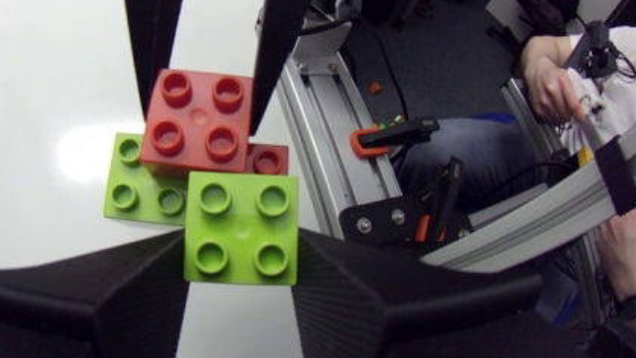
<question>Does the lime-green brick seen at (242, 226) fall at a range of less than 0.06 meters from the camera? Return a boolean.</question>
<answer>false</answer>
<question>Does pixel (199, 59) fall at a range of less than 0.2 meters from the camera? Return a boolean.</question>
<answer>false</answer>
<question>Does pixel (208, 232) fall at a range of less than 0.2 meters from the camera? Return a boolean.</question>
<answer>true</answer>
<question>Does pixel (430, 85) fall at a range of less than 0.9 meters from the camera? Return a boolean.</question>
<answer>false</answer>
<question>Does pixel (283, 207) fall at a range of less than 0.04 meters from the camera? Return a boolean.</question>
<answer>false</answer>
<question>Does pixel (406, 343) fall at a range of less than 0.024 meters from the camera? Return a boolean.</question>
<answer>false</answer>
